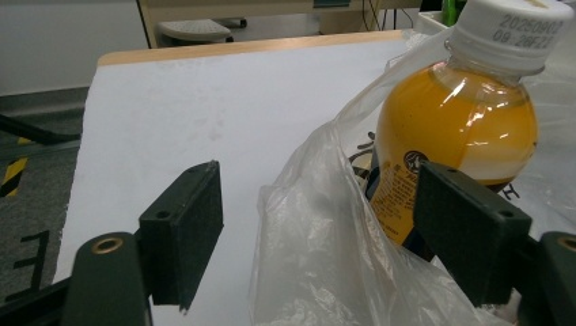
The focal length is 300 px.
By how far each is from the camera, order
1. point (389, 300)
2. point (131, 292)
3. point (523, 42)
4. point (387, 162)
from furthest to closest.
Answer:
point (389, 300)
point (387, 162)
point (523, 42)
point (131, 292)

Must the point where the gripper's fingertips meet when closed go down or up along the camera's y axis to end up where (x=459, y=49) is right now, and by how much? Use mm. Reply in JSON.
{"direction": "up", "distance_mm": 47}

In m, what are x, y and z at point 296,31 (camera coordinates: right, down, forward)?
(0.059, -0.905, 2.023)

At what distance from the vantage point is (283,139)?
0.297 metres

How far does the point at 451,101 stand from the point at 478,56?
1.6 cm

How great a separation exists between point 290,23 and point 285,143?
2.079 meters

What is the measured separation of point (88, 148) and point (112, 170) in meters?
0.041

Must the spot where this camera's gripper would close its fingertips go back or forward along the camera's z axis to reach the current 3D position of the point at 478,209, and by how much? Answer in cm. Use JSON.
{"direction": "back", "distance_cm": 4.5}

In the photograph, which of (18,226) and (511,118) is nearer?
(511,118)

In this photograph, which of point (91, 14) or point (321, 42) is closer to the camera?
point (321, 42)

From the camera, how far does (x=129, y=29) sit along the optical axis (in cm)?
120.4

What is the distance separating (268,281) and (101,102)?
0.895 feet

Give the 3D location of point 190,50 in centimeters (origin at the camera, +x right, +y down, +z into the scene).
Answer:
(-15.3, -17.7, 46.1)

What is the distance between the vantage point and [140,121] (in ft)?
0.986

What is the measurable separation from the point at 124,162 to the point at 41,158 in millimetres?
1096

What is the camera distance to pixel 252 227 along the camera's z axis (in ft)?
0.721

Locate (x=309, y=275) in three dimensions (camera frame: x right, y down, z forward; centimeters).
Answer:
(1.3, 7.1, 18.7)

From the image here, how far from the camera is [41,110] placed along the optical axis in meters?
1.247

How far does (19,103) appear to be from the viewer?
120.7cm

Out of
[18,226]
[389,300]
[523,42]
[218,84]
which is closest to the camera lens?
[523,42]

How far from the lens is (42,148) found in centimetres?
109.0

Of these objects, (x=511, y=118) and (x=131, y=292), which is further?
(x=511, y=118)

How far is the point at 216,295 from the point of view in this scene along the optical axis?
0.597 ft

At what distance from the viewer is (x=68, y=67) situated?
1.200 metres

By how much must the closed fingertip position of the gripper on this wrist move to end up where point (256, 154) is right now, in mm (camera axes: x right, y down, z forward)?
(-40, -16, 164)

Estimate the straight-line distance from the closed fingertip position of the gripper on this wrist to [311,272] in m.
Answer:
0.097

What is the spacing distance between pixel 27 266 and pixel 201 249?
1.000 metres
